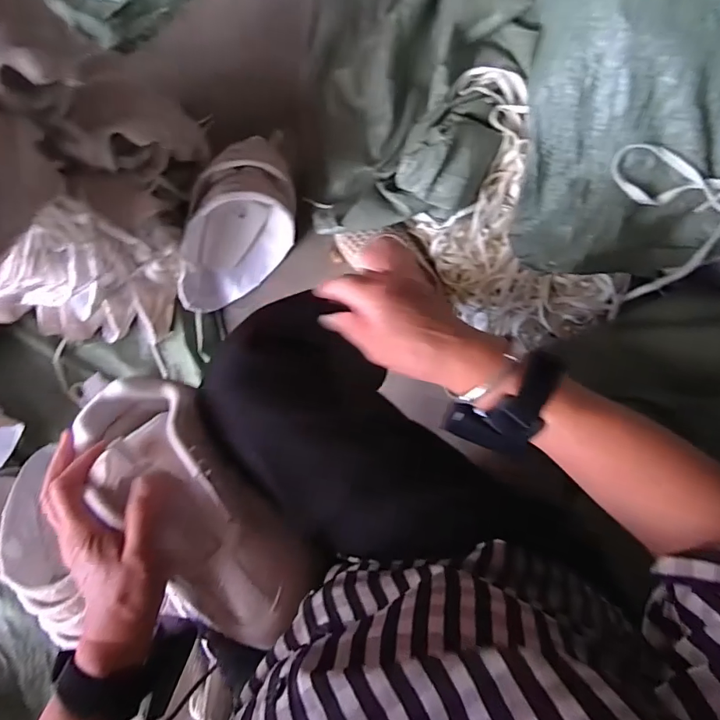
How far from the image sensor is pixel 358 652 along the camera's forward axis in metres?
0.258

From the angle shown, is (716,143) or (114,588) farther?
(716,143)

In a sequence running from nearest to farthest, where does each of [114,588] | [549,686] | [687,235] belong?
[549,686], [114,588], [687,235]

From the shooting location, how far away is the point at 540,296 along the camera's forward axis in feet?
2.204

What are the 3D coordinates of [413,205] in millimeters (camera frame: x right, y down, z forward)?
(81, -234, 712)

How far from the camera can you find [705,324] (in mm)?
661

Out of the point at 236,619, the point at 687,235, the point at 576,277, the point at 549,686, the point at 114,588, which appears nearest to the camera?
the point at 549,686

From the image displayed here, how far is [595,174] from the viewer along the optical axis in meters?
0.477

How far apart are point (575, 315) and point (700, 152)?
263 mm

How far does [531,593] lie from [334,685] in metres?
0.184

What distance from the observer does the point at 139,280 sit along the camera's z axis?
727 millimetres

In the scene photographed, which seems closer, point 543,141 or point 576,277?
point 543,141

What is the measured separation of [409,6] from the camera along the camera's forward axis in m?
0.706

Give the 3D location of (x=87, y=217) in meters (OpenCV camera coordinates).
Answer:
(-0.327, -0.172, 0.566)

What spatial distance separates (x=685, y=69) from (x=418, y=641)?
1.659 feet

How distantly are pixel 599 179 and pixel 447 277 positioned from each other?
26.0 centimetres

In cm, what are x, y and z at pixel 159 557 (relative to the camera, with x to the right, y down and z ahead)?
(-15.1, 14.9, 35.4)

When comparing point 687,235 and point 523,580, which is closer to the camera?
point 523,580

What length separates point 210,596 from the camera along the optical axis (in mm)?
379

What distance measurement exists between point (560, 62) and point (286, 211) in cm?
42.1

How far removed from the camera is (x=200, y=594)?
386 mm

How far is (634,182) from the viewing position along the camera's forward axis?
479 mm

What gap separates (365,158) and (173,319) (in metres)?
0.425
